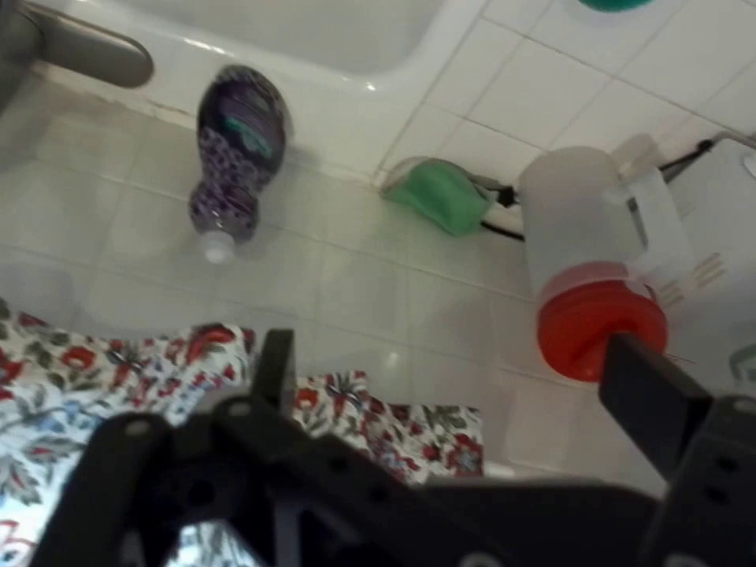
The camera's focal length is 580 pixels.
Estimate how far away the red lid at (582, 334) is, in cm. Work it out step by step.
Actual size: about 11.6 cm
Endpoints: (541, 354), (655, 301)
Apparent size = sqrt((655 - 541)^2 + (354 - 301)^2) = 126 px
Distance from the camera = focal length * actual size / apparent size = 580 * 11.6 / 126 = 53.4 cm
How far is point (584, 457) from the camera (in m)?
0.644
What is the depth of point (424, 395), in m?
0.604
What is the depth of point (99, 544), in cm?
8.1
